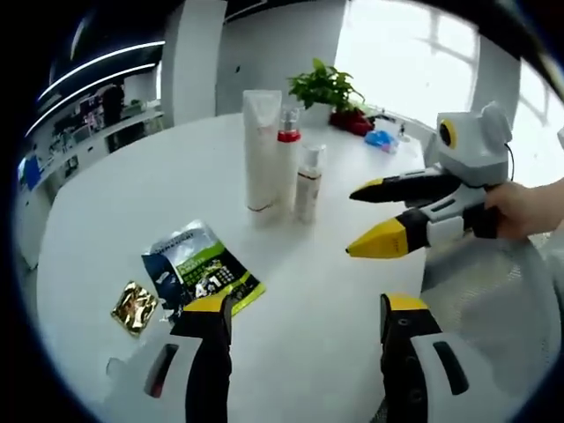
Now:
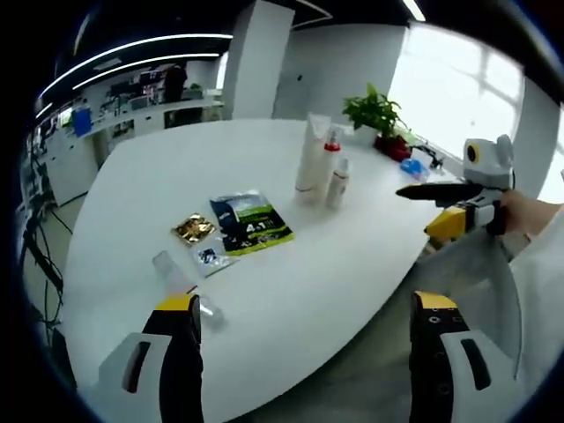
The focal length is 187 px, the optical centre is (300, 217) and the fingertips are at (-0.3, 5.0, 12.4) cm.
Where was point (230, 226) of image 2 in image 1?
[174, 295]
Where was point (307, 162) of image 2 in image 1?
[256, 166]
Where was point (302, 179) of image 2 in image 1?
[254, 193]
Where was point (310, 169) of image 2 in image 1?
[263, 175]
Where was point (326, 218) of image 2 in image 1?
[299, 240]
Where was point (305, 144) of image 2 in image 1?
[246, 139]
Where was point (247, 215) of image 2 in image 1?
[191, 269]
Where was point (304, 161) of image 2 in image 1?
[251, 166]
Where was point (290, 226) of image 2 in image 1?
[253, 272]
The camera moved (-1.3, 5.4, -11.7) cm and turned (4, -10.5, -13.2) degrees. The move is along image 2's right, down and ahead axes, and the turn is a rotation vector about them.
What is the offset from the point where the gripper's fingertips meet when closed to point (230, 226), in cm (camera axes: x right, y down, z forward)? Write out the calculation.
Match in image 1: (174, 295)
Lens distortion: too large to triangulate
Depth ≈ 30.3 cm
Right of the camera ≈ -11.9 cm
Down from the camera ≈ 1.7 cm
From the fingertips = (right, down, depth) - fingertips = (-11.9, 1.7, 30.3) - (-0.3, 5.0, 12.4) = (-11.6, -3.3, 17.9) cm
Would the fingertips close on that exact spot? no
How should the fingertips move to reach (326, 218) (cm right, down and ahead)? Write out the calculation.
Match in image 1: (299, 240)
Lens distortion: small
Corrected for the turn = (299, 240) rotated by (-4, 10.5, 13.2) degrees = (327, 257)
Parallax in y = 257 - 218 = 39 px
Pixels from centre = 257 - 217 = 40 px
Depth = (focal length × move down - pixels from centre × move ahead) / parallax = (187 × 5.4 - 40 × (-11.7)) / 39 = (1009.8 - (-468)) / 39 = 1477.8 / 39 = 37.9 cm
Right of the camera ≈ 5.3 cm
Down from the camera ≈ 0.4 cm
From the fingertips = (right, down, depth) - fingertips = (5.3, 0.4, 37.9) - (-0.3, 5.0, 12.4) = (5.6, -4.6, 25.5) cm
Would the fingertips close on that exact spot? no
